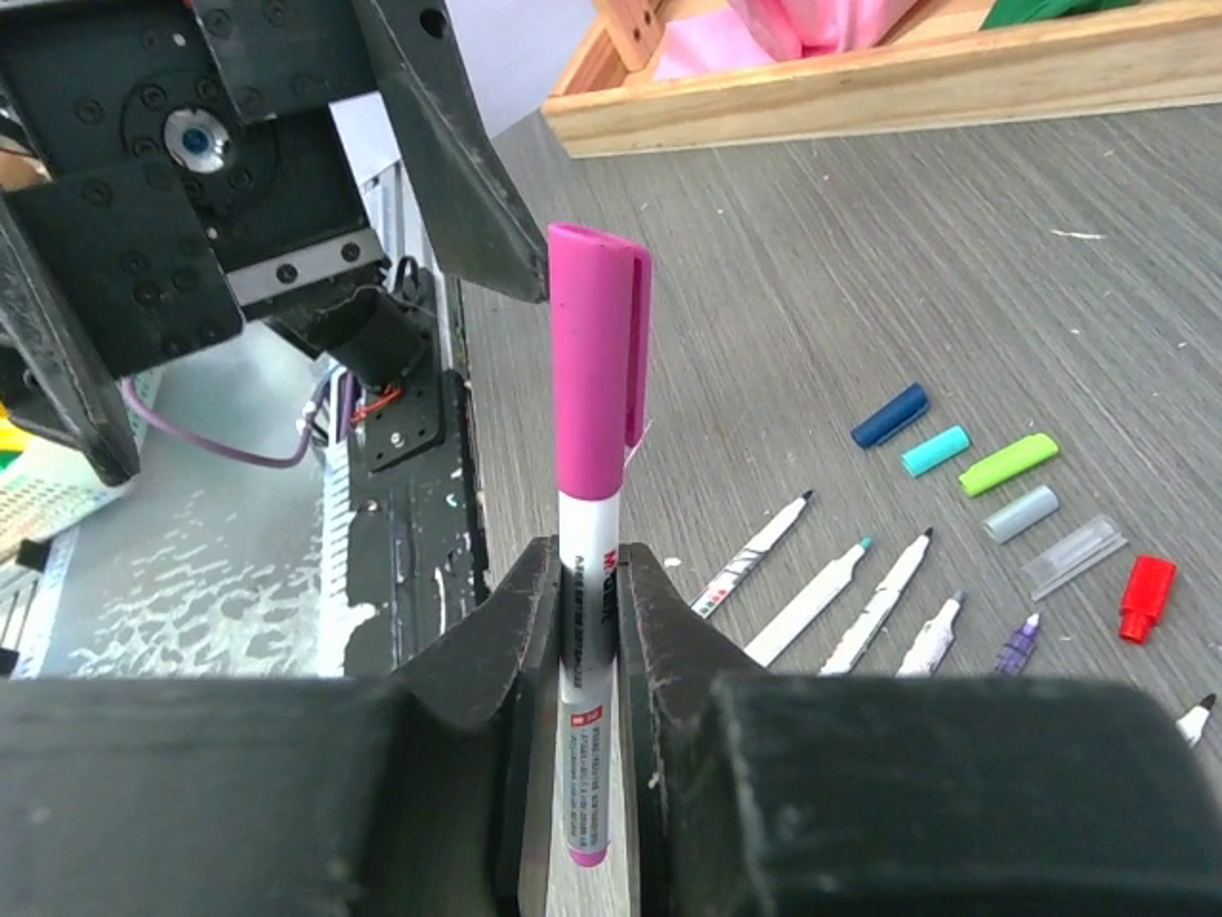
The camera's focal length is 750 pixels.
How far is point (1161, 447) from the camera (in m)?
0.318
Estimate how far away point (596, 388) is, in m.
0.111
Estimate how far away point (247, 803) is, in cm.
3.1
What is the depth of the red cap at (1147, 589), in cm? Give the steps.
Real span ~ 3.5 cm
Endpoints: (1131, 641), (1158, 558)
Span in the image = sqrt((1158 - 1131)**2 + (641 - 558)**2) = 87 px
Depth = focal length * real span / span in the image = 750 * 3.5 / 87 = 30.2 cm
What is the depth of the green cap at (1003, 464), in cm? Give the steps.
Real span ~ 4.2 cm
Endpoints: (963, 486), (1051, 440)
Span in the image = sqrt((1051 - 963)**2 + (486 - 440)**2) = 99 px
Depth = focal length * real span / span in the image = 750 * 4.2 / 99 = 31.8 cm
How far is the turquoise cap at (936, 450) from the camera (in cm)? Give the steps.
Real span ~ 3.3 cm
Endpoints: (905, 467), (967, 434)
Span in the image = sqrt((967 - 905)**2 + (467 - 434)**2) = 70 px
Depth = focal length * real span / span in the image = 750 * 3.3 / 70 = 35.4 cm
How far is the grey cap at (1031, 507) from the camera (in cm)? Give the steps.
Real span ~ 3.3 cm
Endpoints: (989, 534), (1055, 493)
Span in the image = sqrt((1055 - 989)**2 + (534 - 493)**2) = 78 px
Depth = focal length * real span / span in the image = 750 * 3.3 / 78 = 31.7 cm
